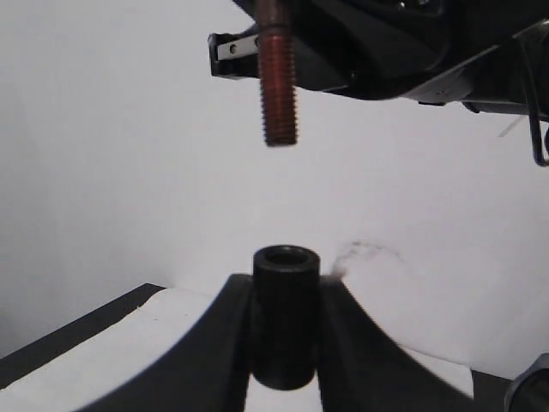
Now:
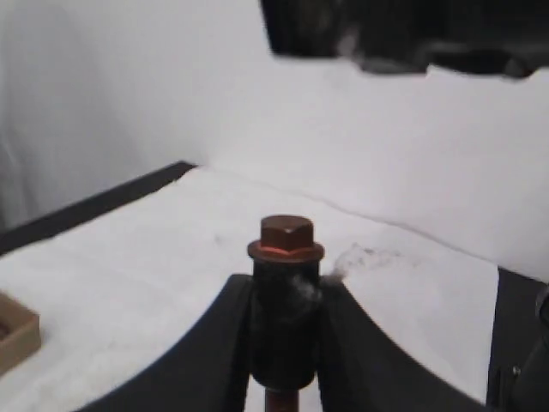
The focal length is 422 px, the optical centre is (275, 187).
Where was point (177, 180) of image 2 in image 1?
[143, 305]
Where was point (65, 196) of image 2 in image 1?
[24, 331]
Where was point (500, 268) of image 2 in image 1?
[472, 369]
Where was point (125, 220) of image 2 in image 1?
[88, 354]
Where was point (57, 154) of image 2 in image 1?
[19, 287]
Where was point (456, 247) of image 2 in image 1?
[428, 352]
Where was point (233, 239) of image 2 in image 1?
hidden
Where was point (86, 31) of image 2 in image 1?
[55, 166]
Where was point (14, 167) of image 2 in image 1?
out of view
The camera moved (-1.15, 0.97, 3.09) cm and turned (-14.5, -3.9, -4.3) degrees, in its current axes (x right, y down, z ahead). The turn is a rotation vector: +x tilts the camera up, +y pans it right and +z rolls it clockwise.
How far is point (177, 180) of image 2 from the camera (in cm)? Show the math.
Match in image 1: (143, 305)
Lens distortion: small
Without the rotation = (143, 305) rotated by (14.5, 3.9, 4.3) degrees = (174, 186)
Parallax in y = 186 − 180 = 6 px, too small to triangulate
Depth ≈ 83.7 cm
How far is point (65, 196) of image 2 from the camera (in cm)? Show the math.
Match in image 1: (24, 331)
Lens distortion: small
Without the rotation = (24, 331) rotated by (14.5, 3.9, 4.3) degrees = (66, 200)
Parallax in y = 200 − 196 = 4 px, too small to triangulate
Depth ≈ 113.0 cm
